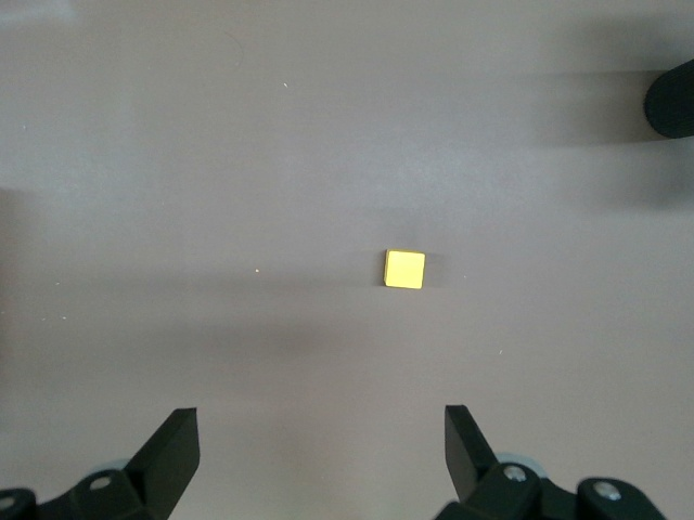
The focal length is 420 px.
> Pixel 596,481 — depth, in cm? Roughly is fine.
Roughly 10 centimeters from the viewpoint.
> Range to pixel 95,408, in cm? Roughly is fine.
Approximately 67 centimeters.
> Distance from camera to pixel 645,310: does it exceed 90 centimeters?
no
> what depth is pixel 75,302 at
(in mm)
That's 651 millimeters.
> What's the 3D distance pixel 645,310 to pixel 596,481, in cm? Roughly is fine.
Looks like 65 centimeters.
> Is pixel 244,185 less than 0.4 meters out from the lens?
no
